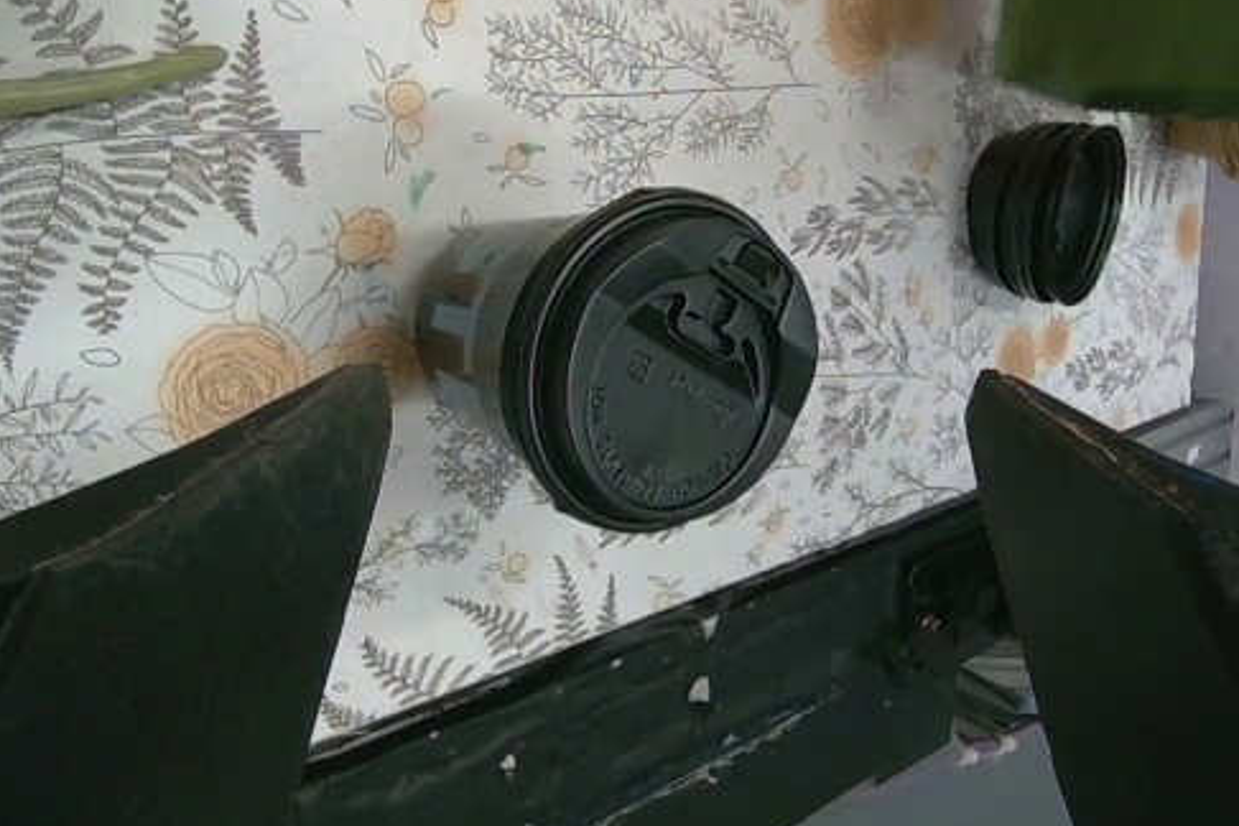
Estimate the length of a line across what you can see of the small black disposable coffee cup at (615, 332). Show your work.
Actual size ≈ 8.0 cm
Opposite edges: (589, 216), (661, 529)
Apparent size = √((661 − 589)² + (529 − 216)²) = 321 px
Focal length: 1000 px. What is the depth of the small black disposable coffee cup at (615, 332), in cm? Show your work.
Distance = focal length × actual size / apparent size = 1000 × 8.0 / 321 = 24.9 cm
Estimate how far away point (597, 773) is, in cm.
38.4
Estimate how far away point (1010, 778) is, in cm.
59.3
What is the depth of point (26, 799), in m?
0.070
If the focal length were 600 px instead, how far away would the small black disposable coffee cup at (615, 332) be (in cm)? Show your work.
Distance = focal length × actual size / apparent size = 600 × 8.0 / 321 = 15.0 cm
